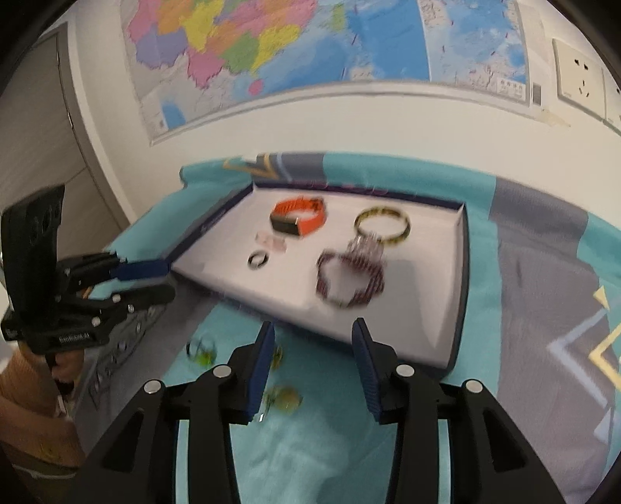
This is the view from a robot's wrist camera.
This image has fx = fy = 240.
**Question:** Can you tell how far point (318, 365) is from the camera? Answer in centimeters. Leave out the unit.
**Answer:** 16.0

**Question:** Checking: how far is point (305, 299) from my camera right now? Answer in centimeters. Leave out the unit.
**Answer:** 20.5

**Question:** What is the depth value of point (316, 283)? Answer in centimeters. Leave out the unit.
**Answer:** 21.4

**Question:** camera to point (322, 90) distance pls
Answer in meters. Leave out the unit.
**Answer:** 0.274

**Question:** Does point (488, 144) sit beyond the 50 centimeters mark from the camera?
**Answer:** nope

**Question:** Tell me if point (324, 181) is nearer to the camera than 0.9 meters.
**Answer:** yep

